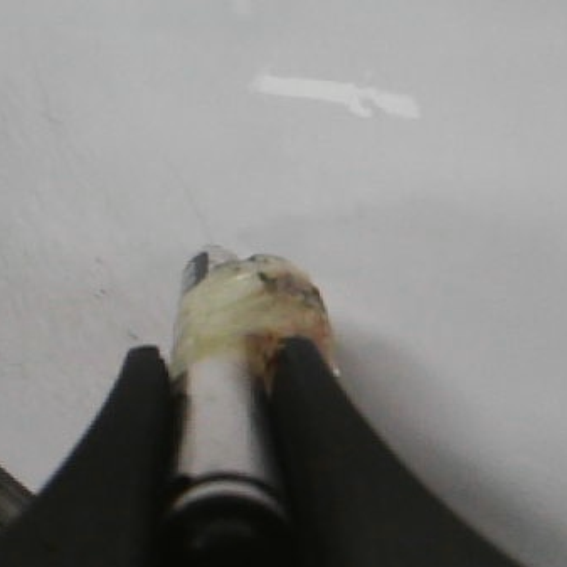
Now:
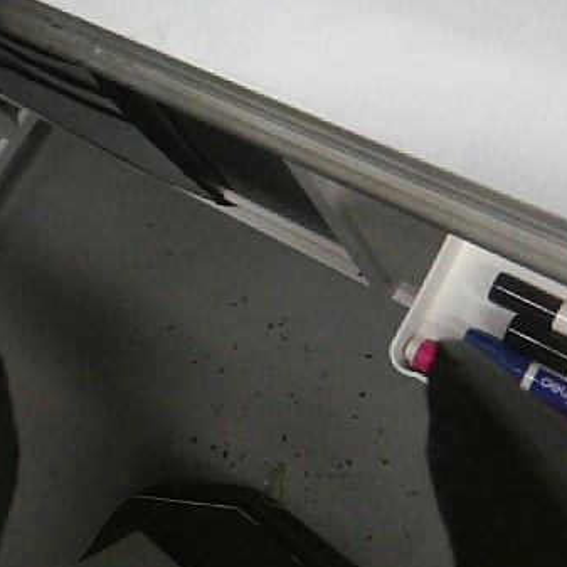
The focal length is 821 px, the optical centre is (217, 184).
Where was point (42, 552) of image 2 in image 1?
out of view
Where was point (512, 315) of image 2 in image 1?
out of view
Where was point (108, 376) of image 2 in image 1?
out of view
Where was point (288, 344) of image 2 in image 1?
out of view
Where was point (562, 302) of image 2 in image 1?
out of view
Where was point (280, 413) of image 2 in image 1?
out of view
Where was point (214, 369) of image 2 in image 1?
out of view
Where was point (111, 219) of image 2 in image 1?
out of view
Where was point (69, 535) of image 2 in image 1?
out of view
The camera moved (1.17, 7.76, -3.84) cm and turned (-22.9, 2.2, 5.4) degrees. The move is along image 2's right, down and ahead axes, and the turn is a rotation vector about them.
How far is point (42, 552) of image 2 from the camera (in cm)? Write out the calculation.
Same point in image 1: out of view, so can't triangulate
Depth ≈ 117.7 cm
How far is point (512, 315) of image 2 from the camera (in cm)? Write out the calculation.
Same point in image 1: out of view, so can't triangulate
Depth ≈ 38.7 cm
